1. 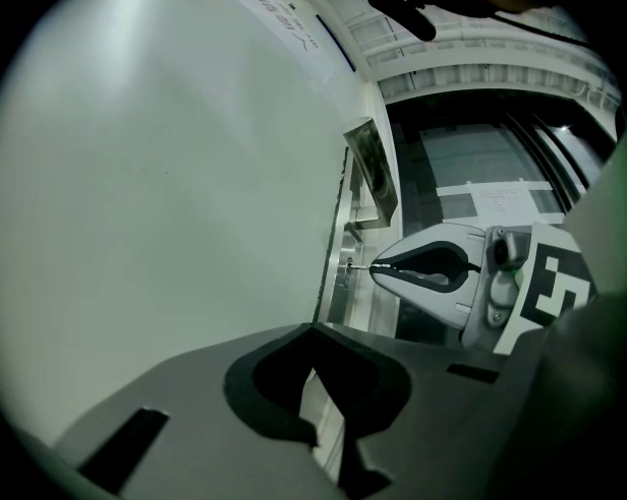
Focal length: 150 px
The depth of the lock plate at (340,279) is 16.9 cm.
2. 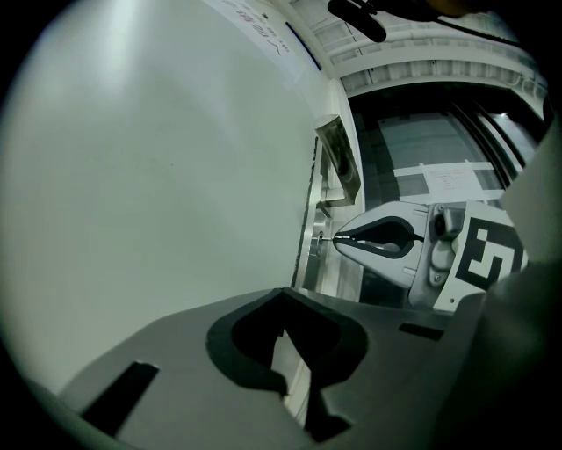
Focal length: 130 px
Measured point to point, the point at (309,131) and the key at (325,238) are 19.6 cm apart.
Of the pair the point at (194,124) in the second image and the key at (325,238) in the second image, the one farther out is the key at (325,238) in the second image.
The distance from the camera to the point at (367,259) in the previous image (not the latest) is 22.6 cm.
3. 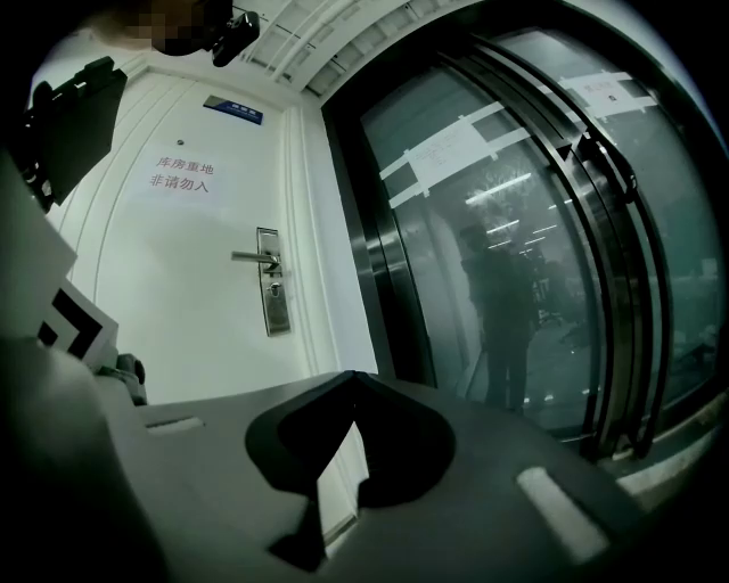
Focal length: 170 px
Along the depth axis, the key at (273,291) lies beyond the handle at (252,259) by 7.0 cm.
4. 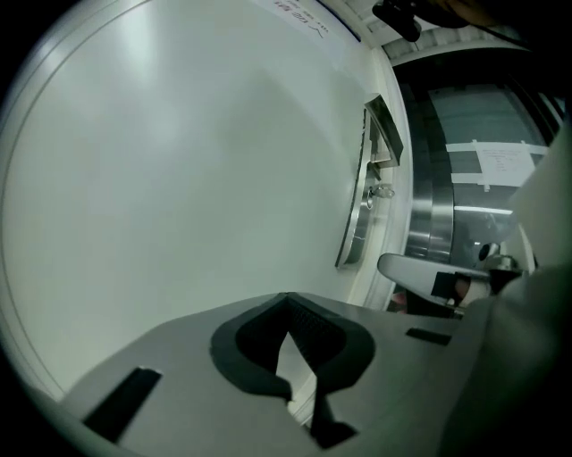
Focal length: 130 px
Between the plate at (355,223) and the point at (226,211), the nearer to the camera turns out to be the point at (226,211).
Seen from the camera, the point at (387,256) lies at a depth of 11.1 cm.
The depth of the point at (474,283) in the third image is 54.1 cm.
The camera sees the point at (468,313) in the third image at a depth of 55.6 cm.
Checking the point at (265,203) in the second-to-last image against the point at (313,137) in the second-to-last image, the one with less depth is the point at (265,203) in the second-to-last image.
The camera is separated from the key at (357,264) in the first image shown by 20.6 cm.
